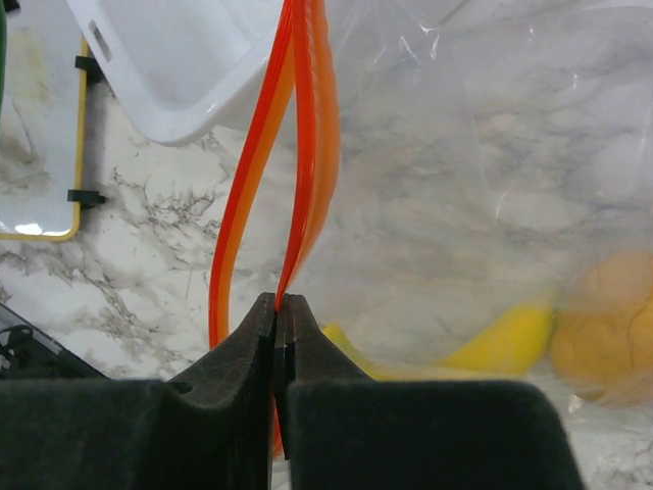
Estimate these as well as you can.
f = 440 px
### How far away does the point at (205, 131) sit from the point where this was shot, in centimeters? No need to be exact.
25

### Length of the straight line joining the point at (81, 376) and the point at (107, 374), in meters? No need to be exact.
0.04

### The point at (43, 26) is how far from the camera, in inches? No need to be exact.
18

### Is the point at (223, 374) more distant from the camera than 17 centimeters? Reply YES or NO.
NO

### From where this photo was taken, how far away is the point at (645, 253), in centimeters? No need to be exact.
28

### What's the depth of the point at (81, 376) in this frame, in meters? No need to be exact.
0.48

